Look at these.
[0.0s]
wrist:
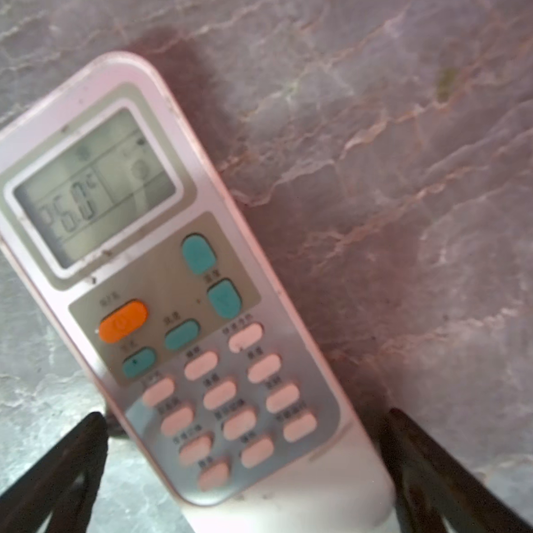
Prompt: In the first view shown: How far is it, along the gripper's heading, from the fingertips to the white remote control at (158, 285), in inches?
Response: ~0.3 inches

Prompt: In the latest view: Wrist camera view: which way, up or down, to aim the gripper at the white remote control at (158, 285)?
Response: up

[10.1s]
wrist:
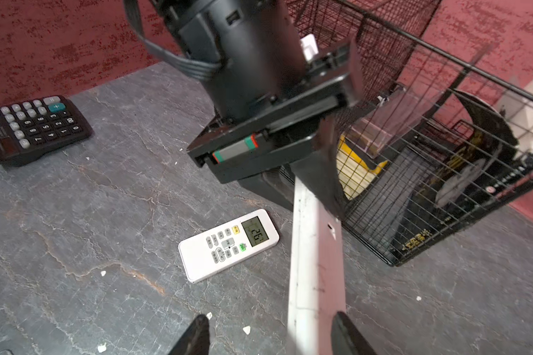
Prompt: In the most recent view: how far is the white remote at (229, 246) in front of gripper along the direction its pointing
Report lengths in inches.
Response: ~7.7 inches

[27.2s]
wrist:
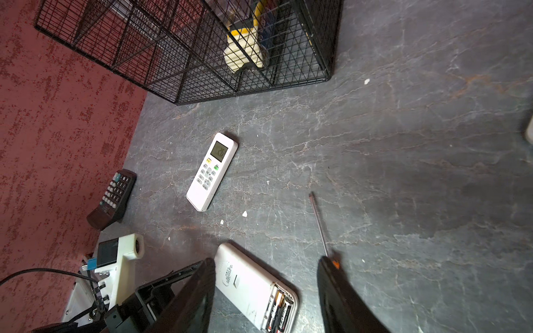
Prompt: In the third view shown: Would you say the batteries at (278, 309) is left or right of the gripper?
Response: right

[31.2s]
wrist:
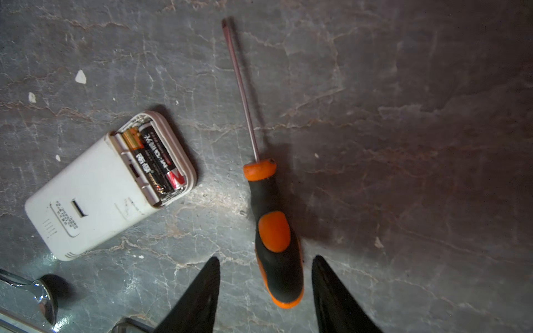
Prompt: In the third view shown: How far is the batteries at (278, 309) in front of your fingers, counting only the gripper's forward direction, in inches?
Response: ~2.4 inches

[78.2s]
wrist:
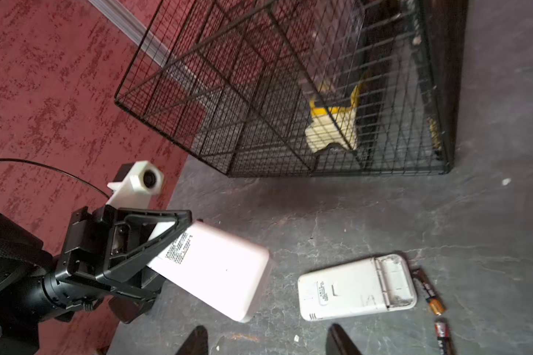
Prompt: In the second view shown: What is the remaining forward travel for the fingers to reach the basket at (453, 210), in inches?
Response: ~6.3 inches

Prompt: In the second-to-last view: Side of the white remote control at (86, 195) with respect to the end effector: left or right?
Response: left

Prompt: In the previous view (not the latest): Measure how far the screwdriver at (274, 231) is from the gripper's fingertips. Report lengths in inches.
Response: ~0.7 inches

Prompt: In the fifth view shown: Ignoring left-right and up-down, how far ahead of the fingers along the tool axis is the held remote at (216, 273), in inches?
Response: ~3.4 inches

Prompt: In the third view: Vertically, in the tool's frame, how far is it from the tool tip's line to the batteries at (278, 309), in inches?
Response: down: 6.1 inches

